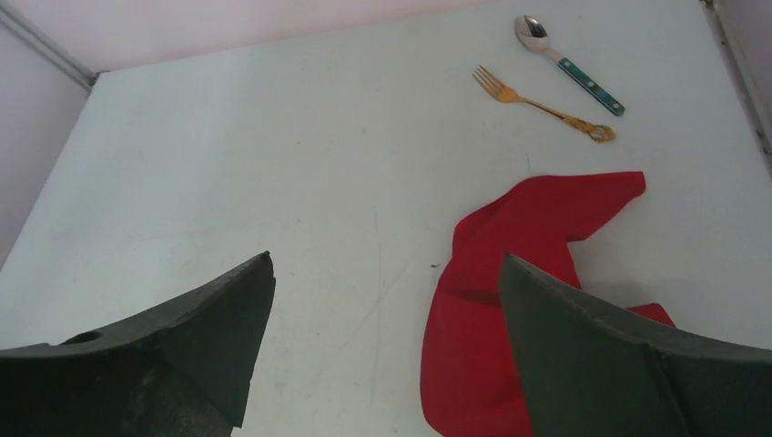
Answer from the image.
required lateral move for the red cloth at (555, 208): right
remaining stroke from fingertips to the red cloth: 19.9 cm
